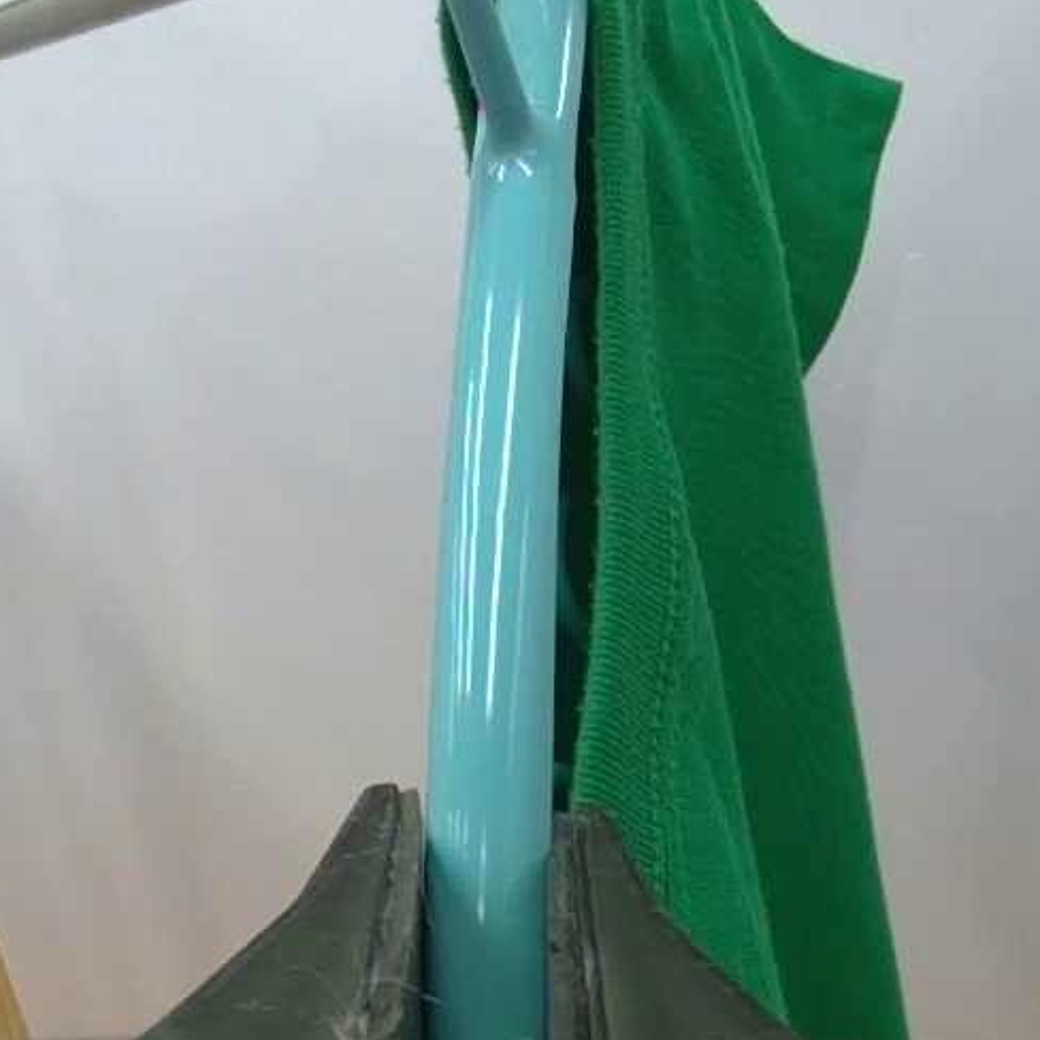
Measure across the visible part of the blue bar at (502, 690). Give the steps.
Real span ~ 1.1 cm
Endpoints: (430, 690), (554, 691)
Span in the image = sqrt((554 - 430)**2 + (691 - 690)**2) = 124 px
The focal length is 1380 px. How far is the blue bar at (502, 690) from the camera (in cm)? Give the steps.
Distance from the camera = focal length * real span / span in the image = 1380 * 1.1 / 124 = 12.2 cm
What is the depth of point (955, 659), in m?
0.577
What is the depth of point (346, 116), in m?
0.571
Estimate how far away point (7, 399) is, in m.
0.691
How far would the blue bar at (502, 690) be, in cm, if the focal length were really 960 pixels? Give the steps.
Distance from the camera = focal length * real span / span in the image = 960 * 1.1 / 124 = 8.5 cm
